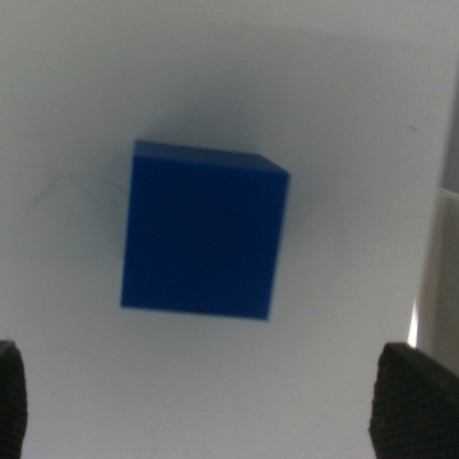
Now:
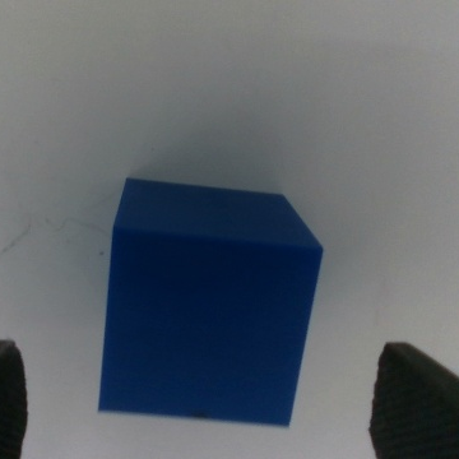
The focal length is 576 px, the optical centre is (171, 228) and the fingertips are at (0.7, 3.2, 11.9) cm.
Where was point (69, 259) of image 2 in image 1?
[88, 208]
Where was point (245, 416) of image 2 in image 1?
[235, 307]
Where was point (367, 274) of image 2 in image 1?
[329, 219]
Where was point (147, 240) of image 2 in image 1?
[160, 167]
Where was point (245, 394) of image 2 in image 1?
[234, 290]
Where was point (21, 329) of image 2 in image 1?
[49, 268]
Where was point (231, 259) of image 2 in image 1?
[223, 182]
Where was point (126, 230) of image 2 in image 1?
[144, 159]
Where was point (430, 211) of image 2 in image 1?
[375, 167]
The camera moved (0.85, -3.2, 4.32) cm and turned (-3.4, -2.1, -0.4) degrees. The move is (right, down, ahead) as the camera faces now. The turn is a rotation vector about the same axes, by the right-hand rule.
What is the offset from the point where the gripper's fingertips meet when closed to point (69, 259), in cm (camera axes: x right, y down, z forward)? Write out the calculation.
Match in image 1: (88, 208)
Lens distortion: small
With the camera's turn undone = (88, 208) rotated by (3.4, 2.1, 0.4) degrees = (109, 173)
Parallax in y = 173 − 259 = -86 px
Pixels from centre = 173 − 228 = -55 px
Depth = (focal length × move down − pixels from centre × move ahead) ÷ parallax = (576 × (-3.2) − (-55) × 4.32) ÷ (-86) = (-1843.2 − (-237.6)) ÷ (-86) = -1605.6 ÷ (-86) = 18.7 cm
Right of the camera = (x − centre x) × depth ÷ focal length = (69 − 171) × 18.7 ÷ 576 = -3.3 cm
Down from the camera = (y − centre y) × depth ÷ focal length = (259 − 228) × 18.7 ÷ 576 = 1.0 cm
Offset = (right, down, depth) − fingertips = (-3.3, 1.0, 18.7) − (0.7, 3.2, 11.9) = (-4.0, -2.2, 6.8) cm
Would the fingertips close on that exact spot? no
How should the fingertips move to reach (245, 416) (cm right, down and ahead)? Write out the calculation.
Match in image 1: (235, 307)
Lens distortion: small
With the camera's turn undone = (235, 307) rotated by (3.4, 2.1, 0.4) degrees = (256, 273)
Parallax in y = 273 − 416 = -143 px
Pixels from centre = 273 − 228 = 45 px
Depth = (focal length × move down − pixels from centre × move ahead) ÷ parallax = (576 × (-3.2) − 45 × 4.32) ÷ (-143) = (-1843.2 − 194.4) ÷ (-143) = -2037.6 ÷ (-143) = 14.2 cm
Right of the camera = (x − centre x) × depth ÷ focal length = (245 − 171) × 14.2 ÷ 576 = 1.8 cm
Down from the camera = (y − centre y) × depth ÷ focal length = (416 − 228) × 14.2 ÷ 576 = 4.6 cm
Offset = (right, down, depth) − fingertips = (1.8, 4.6, 14.2) − (0.7, 3.2, 11.9) = (1.1, 1.4, 2.3) cm
Would the fingertips close on that exact spot? no
